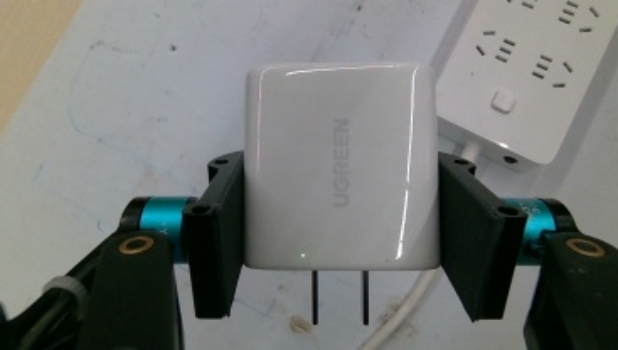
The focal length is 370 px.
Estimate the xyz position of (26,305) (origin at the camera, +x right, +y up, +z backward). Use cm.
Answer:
(-21.3, -9.8, -27.0)

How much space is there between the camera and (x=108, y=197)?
0.907ft

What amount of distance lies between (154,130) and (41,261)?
131 millimetres

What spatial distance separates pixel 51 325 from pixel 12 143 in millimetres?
307

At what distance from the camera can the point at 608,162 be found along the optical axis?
0.832 ft

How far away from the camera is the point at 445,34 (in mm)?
274

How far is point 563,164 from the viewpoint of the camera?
0.26m

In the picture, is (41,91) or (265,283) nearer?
(265,283)

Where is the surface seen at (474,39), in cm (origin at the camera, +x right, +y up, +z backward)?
(10.9, 9.0, -24.3)

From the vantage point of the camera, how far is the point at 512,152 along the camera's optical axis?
9.11 inches

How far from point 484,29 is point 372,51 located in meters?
0.08

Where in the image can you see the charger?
[340,175]

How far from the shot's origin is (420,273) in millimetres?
257

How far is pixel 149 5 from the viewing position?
0.30 meters

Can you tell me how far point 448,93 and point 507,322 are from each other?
0.16 meters

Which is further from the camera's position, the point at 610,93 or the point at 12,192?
the point at 12,192

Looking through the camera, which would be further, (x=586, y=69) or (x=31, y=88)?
(x=31, y=88)

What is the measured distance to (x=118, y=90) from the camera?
0.29 meters
